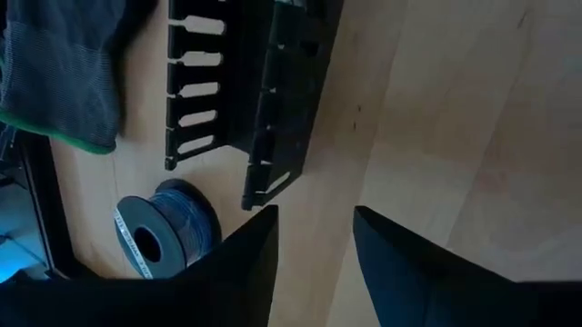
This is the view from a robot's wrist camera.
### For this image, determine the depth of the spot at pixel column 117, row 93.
20.1 cm

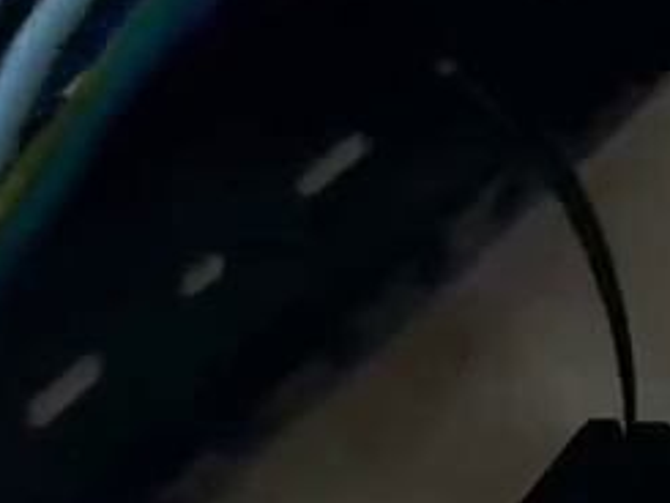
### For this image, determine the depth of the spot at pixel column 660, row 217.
13.3 cm

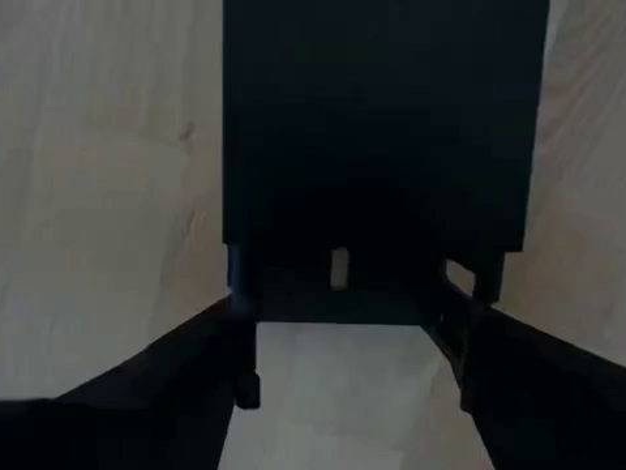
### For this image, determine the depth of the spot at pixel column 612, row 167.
11.4 cm

